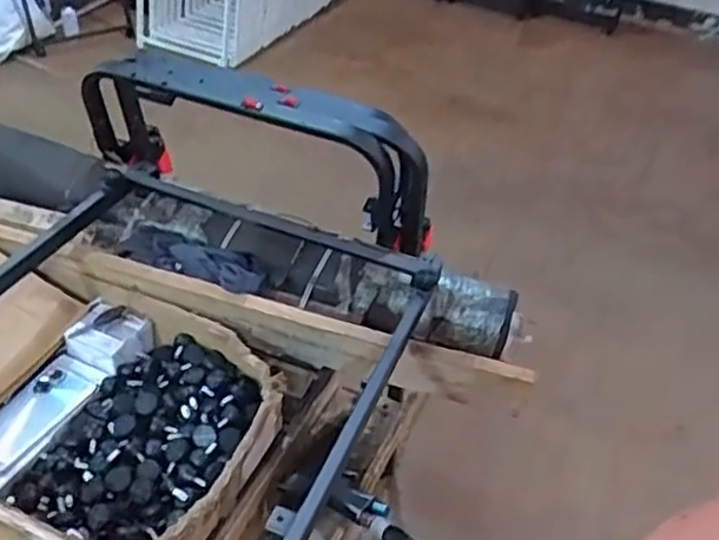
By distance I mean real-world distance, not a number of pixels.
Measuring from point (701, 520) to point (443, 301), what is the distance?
57.0 cm

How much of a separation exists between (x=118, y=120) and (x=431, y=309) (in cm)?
59.6

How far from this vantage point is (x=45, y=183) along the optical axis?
1221 mm

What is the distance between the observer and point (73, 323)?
100.7 centimetres

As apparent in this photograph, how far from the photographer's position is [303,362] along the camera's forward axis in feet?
3.533

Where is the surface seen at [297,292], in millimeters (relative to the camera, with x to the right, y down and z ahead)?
(-88, 33, 1049)

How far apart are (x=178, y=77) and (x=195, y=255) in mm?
257

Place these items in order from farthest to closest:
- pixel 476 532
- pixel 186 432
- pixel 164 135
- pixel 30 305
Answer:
1. pixel 476 532
2. pixel 164 135
3. pixel 30 305
4. pixel 186 432

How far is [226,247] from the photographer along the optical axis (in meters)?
1.040

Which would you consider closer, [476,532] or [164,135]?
[164,135]

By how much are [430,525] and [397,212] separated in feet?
3.030

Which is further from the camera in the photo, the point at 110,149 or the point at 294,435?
the point at 110,149

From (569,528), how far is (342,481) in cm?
102.1

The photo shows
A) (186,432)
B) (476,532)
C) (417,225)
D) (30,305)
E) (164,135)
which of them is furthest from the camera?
(476,532)

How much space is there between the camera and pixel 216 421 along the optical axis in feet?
3.001

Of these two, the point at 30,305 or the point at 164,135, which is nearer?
the point at 30,305

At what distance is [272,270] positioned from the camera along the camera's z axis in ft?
3.432

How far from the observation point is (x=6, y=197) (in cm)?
123.5

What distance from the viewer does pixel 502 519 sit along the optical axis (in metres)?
1.735

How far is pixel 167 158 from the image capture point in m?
1.325

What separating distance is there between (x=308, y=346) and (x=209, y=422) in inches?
6.94

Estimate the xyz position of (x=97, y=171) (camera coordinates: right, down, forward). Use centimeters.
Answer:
(-40.6, -15.2, 114.3)

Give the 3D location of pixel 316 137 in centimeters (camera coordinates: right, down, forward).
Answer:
(-5.6, -17.4, 96.8)
